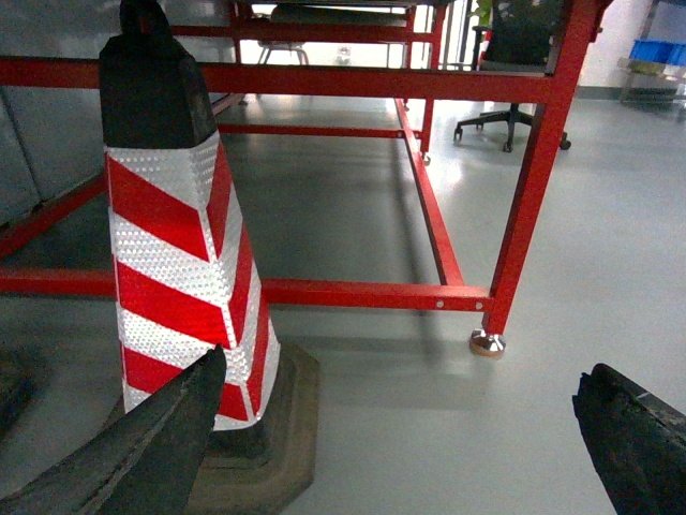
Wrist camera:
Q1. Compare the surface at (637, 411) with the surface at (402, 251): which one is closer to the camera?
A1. the surface at (637, 411)

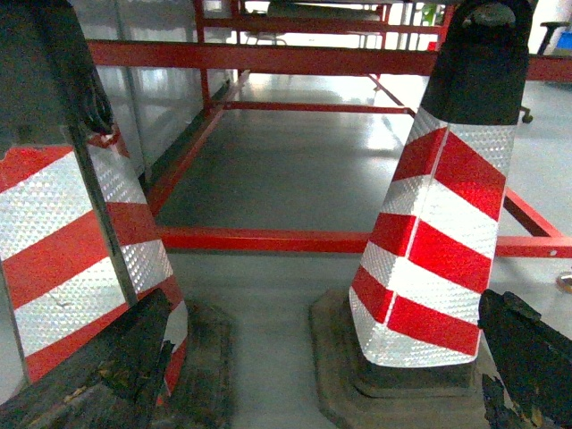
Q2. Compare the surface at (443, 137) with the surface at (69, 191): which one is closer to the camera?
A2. the surface at (69, 191)

